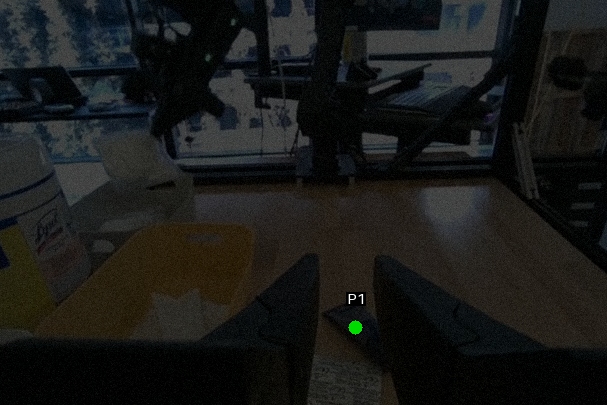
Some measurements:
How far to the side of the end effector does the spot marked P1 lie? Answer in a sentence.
That's 1.3 inches right.

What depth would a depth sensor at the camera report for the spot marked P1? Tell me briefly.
Maybe 14.8 inches.

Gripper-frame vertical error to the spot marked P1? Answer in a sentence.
Nudge it 7.5 inches down.

